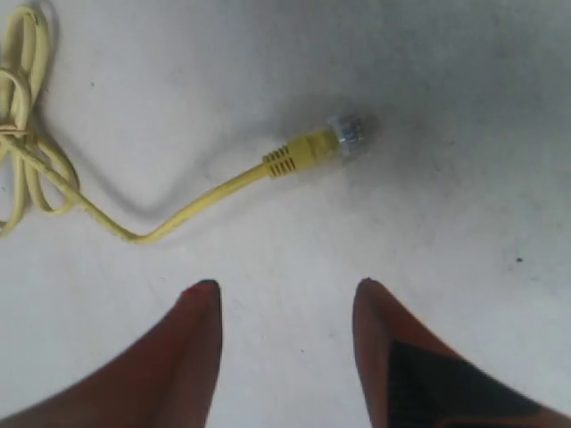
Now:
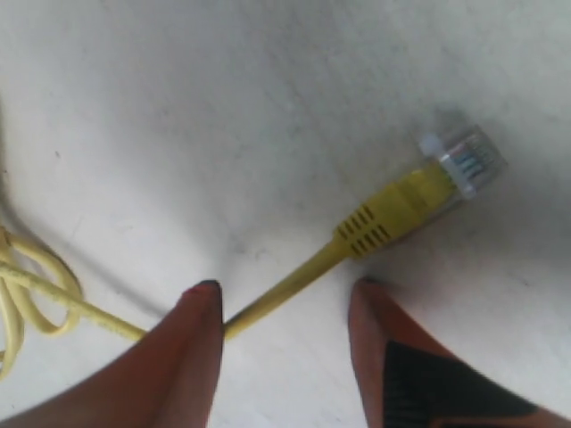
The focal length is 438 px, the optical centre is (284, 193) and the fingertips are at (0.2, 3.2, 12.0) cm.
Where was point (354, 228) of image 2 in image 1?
[276, 157]
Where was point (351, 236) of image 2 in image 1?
[272, 162]
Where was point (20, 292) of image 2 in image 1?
[32, 174]
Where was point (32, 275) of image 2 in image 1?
[46, 165]
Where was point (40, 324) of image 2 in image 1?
[41, 203]
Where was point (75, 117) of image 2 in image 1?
[113, 60]
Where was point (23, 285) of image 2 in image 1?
[37, 169]
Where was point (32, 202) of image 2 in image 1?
[61, 116]
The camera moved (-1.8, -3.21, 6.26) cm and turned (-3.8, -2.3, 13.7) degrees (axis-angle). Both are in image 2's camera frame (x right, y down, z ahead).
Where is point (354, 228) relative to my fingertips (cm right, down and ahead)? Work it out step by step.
Match in image 1: (276, 157)
Lens distortion: small
With the camera's turn undone = (276, 157) rotated by (3.8, 2.3, -13.7) degrees = (282, 129)
Disparity in y = 129 - 228 = -99 px
Pixels from centre = 129 - 193 = -64 px
Depth = (focal length * move down - pixels from centre * move ahead) / disparity = (438 * (-3.21) - (-64) * 6.26) / (-99) = (-1405.98 - (-400.64)) / (-99) = -1005.34 / (-99) = 10.2 cm
Right of the camera = (x - centre x) * depth / focal length = (354 - 284) * 10.2 / 438 = 1.6 cm
Down from the camera = (y - centre y) * depth / focal length = (228 - 193) * 10.2 / 438 = 0.8 cm
From the fingertips = (right, down, depth) - fingertips = (1.6, 0.8, 10.2) - (0.2, 3.2, 12.0) = (1.4, -2.4, -1.8) cm
Between the fingers? no
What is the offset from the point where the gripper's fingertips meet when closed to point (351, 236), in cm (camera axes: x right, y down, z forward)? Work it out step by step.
Match in image 1: (272, 162)
Lens distortion: small
With the camera's turn undone = (272, 162) rotated by (3.8, 2.3, -13.7) degrees = (279, 135)
Disparity in y = 135 - 236 = -101 px
Pixels from centre = 135 - 193 = -58 px
Depth = (focal length * move down - pixels from centre * move ahead) / disparity = (438 * (-3.21) - (-58) * 6.26) / (-101) = (-1405.98 - (-363.08)) / (-101) = -1042.9 / (-101) = 10.3 cm
Right of the camera = (x - centre x) * depth / focal length = (351 - 284) * 10.3 / 438 = 1.6 cm
Down from the camera = (y - centre y) * depth / focal length = (236 - 193) * 10.3 / 438 = 1.0 cm
From the fingertips = (right, down, depth) - fingertips = (1.6, 1.0, 10.3) - (0.2, 3.2, 12.0) = (1.4, -2.2, -1.7) cm
Between the fingers? no
